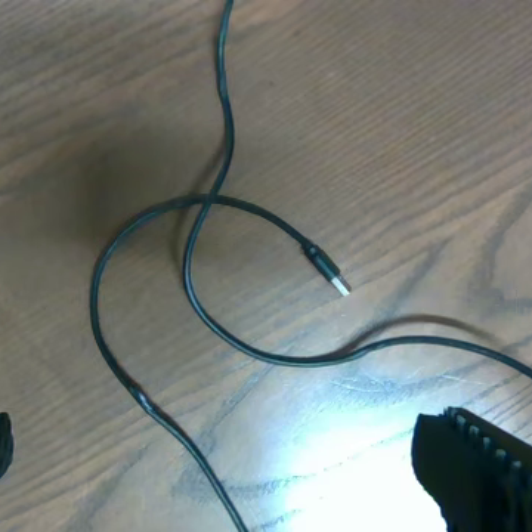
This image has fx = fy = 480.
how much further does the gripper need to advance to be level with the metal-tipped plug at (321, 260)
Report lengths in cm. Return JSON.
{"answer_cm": 19.6}
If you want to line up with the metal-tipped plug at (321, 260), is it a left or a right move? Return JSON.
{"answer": "right"}
